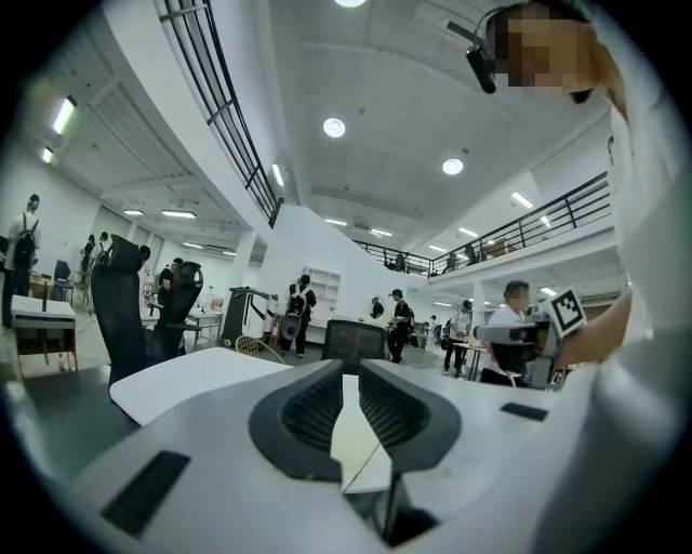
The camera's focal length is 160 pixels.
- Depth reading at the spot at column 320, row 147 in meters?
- 4.51 m
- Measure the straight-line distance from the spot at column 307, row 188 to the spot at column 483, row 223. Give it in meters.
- 7.60 m
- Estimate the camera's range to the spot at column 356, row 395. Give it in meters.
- 0.58 m
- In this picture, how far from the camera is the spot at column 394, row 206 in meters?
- 6.55 m
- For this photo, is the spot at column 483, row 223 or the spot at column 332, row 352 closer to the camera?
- the spot at column 332, row 352
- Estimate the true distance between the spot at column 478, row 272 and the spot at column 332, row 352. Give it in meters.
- 4.35 m
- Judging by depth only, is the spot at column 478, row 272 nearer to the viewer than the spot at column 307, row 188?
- yes
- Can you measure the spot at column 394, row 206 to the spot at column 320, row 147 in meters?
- 3.76 m
